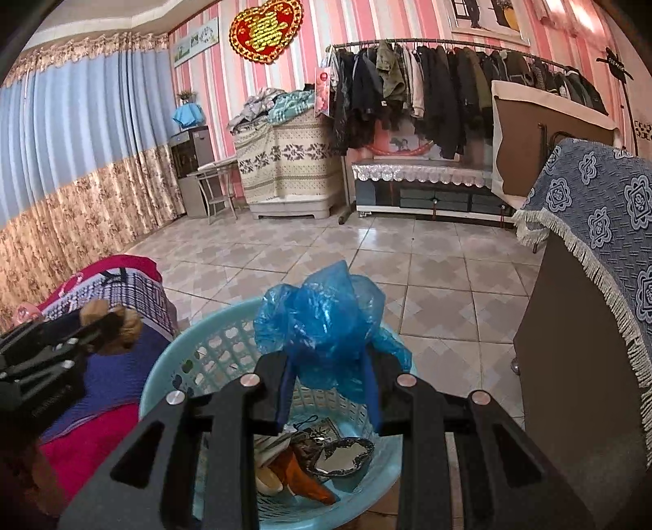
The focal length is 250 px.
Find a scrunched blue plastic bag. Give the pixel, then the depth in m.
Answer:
(322, 318), 0.100 m

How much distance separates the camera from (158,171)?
222.1 centimetres

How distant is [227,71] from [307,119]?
1.386 metres

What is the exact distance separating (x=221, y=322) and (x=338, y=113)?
1533 millimetres

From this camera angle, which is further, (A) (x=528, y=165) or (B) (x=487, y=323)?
(A) (x=528, y=165)

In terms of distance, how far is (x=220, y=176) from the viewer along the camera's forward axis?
7.848 ft

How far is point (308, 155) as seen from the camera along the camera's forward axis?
5.517 ft

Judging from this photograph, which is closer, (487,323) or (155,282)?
(155,282)

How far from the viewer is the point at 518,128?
0.927 m

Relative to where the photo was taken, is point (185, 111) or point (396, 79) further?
point (185, 111)

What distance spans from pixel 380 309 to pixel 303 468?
1.018 ft

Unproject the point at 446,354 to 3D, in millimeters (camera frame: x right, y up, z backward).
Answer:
(400, -292, -741)

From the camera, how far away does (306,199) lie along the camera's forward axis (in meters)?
1.864

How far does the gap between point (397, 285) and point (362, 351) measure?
1059 millimetres

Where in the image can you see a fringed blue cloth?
(603, 212)

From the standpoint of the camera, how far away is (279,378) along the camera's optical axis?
0.078 metres

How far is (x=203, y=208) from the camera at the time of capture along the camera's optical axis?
2496 mm

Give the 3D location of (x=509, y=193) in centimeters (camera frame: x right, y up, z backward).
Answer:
(108.1, 43.8, -114.9)

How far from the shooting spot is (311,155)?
167.9cm
